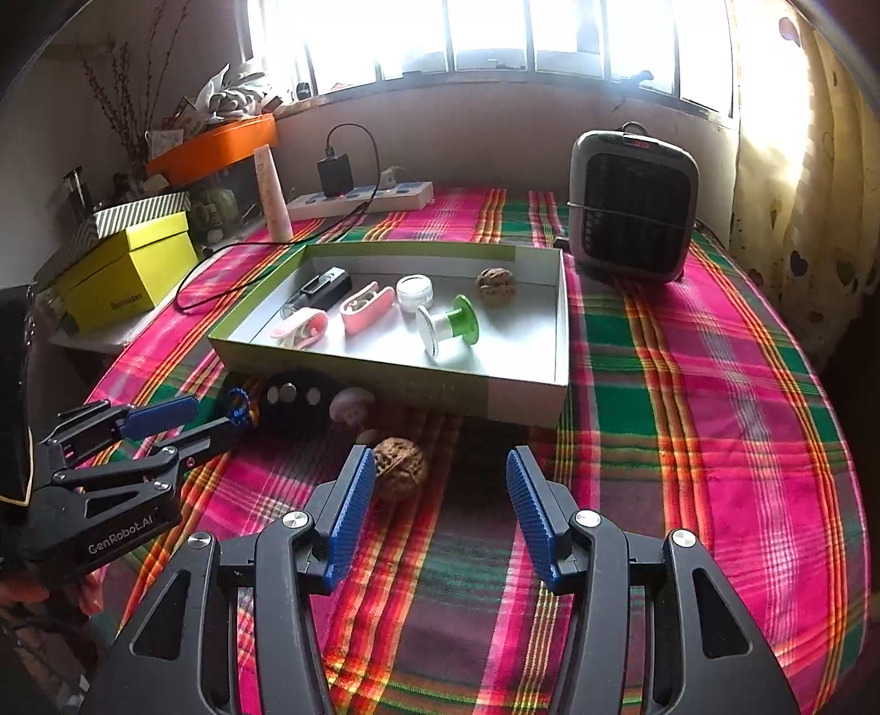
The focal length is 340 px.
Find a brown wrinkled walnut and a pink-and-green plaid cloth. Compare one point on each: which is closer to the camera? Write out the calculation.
Brown wrinkled walnut: pixel (496, 284), depth: about 23.7 cm
Pink-and-green plaid cloth: pixel (698, 418), depth: about 16.2 cm
Comparison: 16.2 < 23.7
Answer: pink-and-green plaid cloth
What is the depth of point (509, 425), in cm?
17.7
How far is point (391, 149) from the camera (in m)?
0.533
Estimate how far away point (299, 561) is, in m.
0.065
